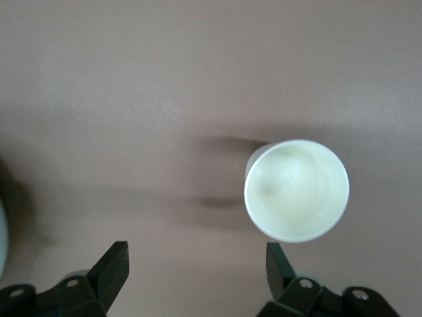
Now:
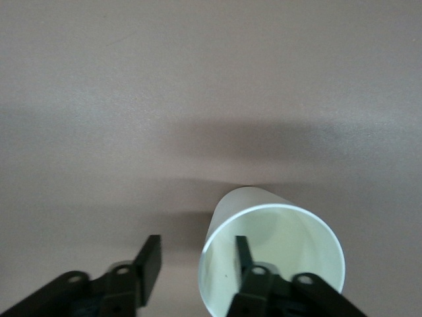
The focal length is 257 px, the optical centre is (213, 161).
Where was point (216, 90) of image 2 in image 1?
[251, 67]
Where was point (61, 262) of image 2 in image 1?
[125, 202]
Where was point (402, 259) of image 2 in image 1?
[397, 208]
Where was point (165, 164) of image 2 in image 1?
[209, 125]
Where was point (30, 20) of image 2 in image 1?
[110, 11]
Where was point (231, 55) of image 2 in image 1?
[264, 39]
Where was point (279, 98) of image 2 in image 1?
[301, 74]
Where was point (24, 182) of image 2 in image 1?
[99, 138]
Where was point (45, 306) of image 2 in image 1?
on the gripper
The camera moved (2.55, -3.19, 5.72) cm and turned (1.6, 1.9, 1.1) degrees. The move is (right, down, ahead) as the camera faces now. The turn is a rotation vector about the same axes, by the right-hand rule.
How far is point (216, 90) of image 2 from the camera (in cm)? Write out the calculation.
Match in image 1: (251, 67)
Lens distortion: small
Corrected for the turn = (251, 67) rotated by (-1.6, -1.9, -1.1) degrees = (240, 75)
Shift in x = 240 − 216 = 24 px
Pixels from centre = 240 − 213 = 27 px
Depth = (focal length × move right − pixels from centre × move ahead) ÷ shift = (257 × 2.55 − 27 × 5.72) ÷ 24 = (655.35 − 154.44) ÷ 24 = 500.91 ÷ 24 = 20.9 cm
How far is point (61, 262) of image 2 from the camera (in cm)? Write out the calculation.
Match in image 1: (125, 202)
Lens distortion: small
Corrected for the turn = (125, 202) rotated by (-1.6, -1.9, -1.1) degrees = (116, 212)
Shift in x = 116 − 61 = 55 px
Pixels from centre = 116 − 213 = -97 px
Depth = (focal length × move right − pixels from centre × move ahead) ÷ shift = (257 × 2.55 − (-97) × 5.72) ÷ 55 = (655.35 − (-554.84)) ÷ 55 = 1210.19 ÷ 55 = 22.0 cm
